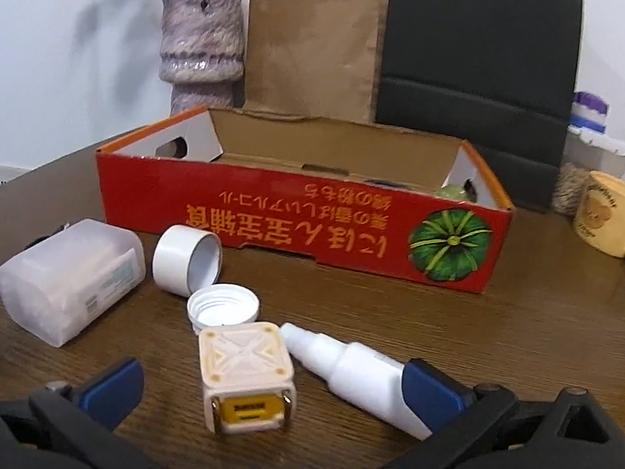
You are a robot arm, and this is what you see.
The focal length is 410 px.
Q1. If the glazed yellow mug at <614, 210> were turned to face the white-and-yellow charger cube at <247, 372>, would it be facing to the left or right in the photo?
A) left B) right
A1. A

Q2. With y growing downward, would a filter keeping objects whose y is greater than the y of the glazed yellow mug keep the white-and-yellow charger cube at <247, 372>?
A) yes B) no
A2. A

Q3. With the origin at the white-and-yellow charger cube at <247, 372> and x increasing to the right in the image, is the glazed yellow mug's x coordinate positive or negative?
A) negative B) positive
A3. B

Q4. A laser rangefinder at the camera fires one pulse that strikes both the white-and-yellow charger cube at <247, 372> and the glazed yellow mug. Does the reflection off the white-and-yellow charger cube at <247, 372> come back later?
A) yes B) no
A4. B

